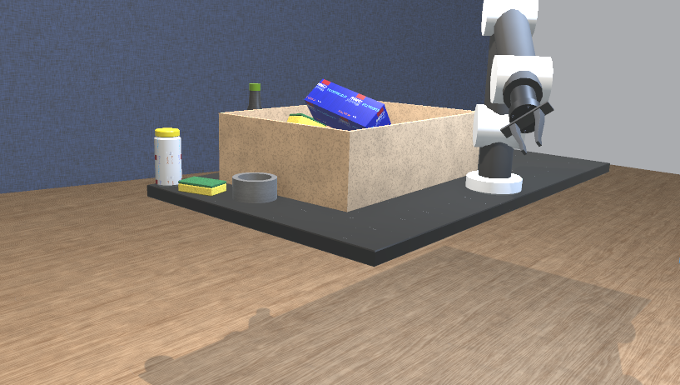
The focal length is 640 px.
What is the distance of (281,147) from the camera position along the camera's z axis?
4.717ft

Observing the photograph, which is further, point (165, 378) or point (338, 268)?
point (338, 268)

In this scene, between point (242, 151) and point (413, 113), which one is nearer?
point (242, 151)

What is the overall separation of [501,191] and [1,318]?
69.18 inches

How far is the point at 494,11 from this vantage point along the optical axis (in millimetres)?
1465

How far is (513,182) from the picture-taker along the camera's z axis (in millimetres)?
1544

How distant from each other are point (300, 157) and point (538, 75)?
0.529 meters

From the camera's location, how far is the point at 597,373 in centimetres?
198.5

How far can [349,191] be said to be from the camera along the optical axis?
4.415 feet

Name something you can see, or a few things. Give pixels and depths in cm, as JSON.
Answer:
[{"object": "sponge", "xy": [202, 186], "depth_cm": 144.5}, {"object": "jar", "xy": [167, 157], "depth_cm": 149.0}, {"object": "box", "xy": [344, 107], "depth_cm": 146.1}]

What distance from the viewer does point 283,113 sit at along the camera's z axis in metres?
1.717

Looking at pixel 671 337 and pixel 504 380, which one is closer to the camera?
pixel 504 380

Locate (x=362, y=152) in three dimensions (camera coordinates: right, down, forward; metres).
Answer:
(0.048, -0.084, 1.357)

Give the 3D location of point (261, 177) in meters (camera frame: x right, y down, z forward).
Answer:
(-0.179, -0.035, 1.469)

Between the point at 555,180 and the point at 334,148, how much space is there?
28.17 inches

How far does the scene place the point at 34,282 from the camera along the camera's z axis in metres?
2.547

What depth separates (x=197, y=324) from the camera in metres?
2.225

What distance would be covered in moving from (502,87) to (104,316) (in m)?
1.630
